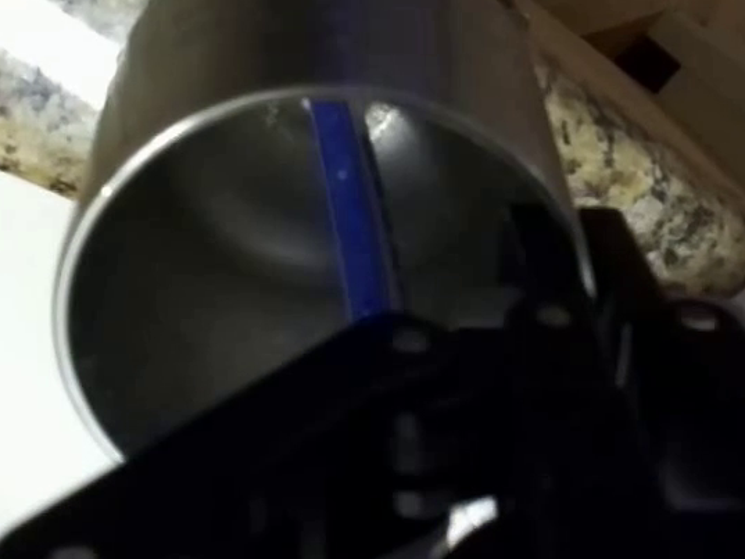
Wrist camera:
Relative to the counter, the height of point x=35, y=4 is 0.0 in.
